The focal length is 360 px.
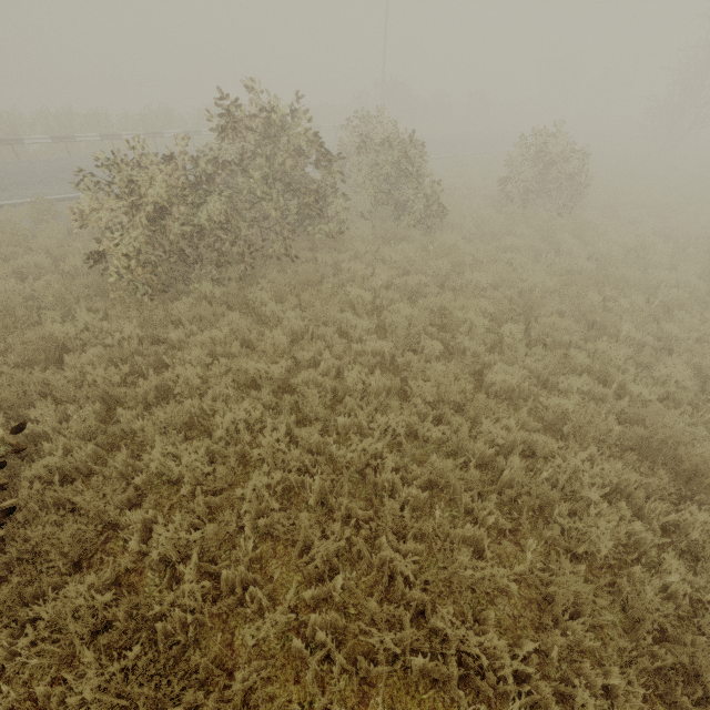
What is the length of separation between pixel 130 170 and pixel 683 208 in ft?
64.4

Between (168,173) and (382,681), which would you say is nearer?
(382,681)

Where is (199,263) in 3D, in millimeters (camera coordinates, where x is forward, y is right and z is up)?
(8078, -3547, 2083)

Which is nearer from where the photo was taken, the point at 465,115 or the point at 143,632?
the point at 143,632

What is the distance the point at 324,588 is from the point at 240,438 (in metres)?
2.21

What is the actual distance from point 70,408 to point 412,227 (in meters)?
9.41

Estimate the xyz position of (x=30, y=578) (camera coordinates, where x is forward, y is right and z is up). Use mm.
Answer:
(3289, -3006, -2071)

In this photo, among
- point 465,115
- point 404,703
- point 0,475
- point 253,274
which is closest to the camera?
point 404,703

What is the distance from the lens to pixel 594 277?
28.5 ft

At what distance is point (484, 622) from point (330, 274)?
24.1ft

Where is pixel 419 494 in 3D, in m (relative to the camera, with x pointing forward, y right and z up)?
(4.23, 0.77, -1.66)

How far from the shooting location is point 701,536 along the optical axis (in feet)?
13.0

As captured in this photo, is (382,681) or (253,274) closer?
(382,681)

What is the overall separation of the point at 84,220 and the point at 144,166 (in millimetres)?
1531

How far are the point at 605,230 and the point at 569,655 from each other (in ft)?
42.9

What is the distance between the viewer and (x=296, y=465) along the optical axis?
4.53 m

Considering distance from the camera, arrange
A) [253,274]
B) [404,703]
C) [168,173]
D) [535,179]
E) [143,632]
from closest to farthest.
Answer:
[404,703]
[143,632]
[168,173]
[253,274]
[535,179]

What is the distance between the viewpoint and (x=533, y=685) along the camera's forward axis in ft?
9.98

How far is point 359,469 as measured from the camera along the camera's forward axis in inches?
189

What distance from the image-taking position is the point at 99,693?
2.72 m

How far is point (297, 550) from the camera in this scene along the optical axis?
12.5 feet

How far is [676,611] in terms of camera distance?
11.7 feet
